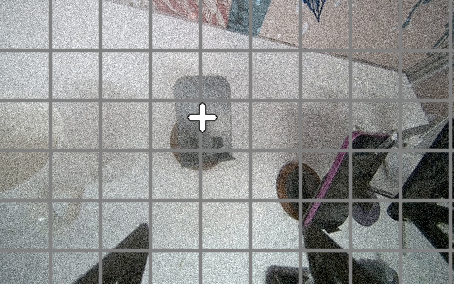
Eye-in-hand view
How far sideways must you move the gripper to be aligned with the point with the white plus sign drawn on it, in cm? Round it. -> left: 3
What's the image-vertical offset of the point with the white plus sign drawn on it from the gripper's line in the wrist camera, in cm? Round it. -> up: 2
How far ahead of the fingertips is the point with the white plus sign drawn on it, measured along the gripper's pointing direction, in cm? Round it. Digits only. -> 13
